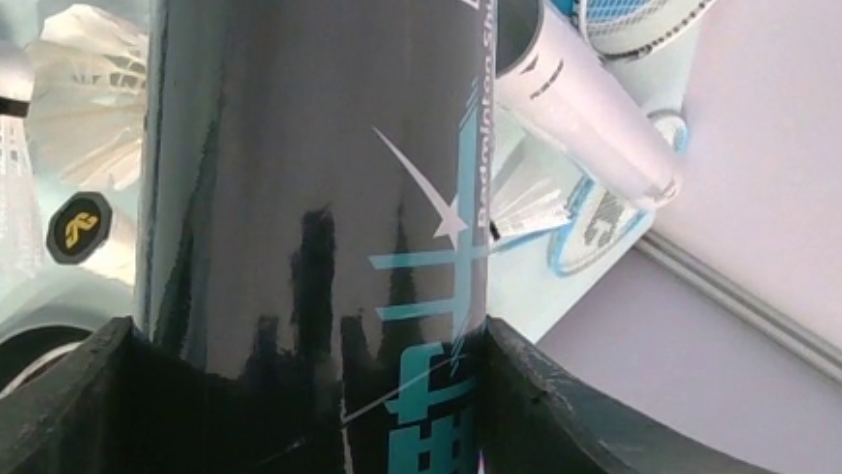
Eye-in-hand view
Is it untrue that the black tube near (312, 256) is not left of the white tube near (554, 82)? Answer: yes
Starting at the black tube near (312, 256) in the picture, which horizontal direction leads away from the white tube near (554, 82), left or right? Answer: left
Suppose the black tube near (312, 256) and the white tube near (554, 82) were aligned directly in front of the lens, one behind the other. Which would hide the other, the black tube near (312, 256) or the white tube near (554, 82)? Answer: the black tube
